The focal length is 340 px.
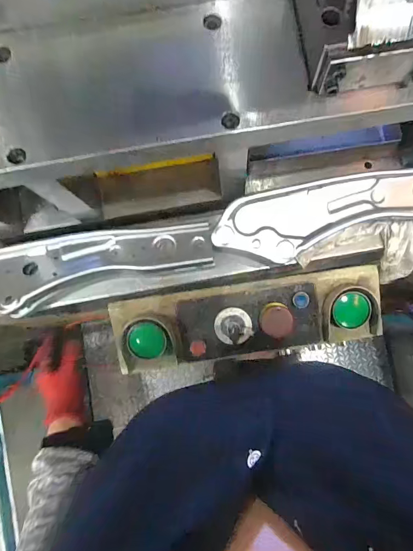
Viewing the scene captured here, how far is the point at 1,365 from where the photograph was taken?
105.1 centimetres

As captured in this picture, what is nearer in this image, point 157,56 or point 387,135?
point 157,56

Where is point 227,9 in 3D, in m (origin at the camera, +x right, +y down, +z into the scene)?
(0.029, -0.312, 0.435)

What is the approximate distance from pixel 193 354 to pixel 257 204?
296 mm

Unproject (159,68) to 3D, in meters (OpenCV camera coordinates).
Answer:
(-0.056, -0.266, 0.482)

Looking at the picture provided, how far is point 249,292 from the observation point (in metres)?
0.635

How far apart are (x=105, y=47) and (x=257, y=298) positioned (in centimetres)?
42.4

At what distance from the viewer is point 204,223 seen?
0.607 meters

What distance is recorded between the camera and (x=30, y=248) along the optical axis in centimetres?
64.2

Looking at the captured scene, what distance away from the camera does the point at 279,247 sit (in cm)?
55.2

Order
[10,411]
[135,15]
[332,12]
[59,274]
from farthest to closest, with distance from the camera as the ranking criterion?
[10,411], [59,274], [135,15], [332,12]

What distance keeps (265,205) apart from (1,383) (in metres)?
0.951

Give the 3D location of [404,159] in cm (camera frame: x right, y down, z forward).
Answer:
(34.5, -19.9, 57.7)

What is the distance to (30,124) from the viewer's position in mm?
473

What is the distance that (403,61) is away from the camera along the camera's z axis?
364 mm

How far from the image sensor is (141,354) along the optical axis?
2.105ft

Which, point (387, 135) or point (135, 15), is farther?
point (387, 135)

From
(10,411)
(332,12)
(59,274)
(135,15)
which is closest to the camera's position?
(332,12)

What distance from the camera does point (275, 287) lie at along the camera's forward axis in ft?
2.068

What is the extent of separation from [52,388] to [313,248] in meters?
0.477

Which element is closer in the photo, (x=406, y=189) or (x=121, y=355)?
(x=406, y=189)

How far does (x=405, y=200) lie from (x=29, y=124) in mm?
563

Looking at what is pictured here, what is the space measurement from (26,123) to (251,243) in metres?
0.333
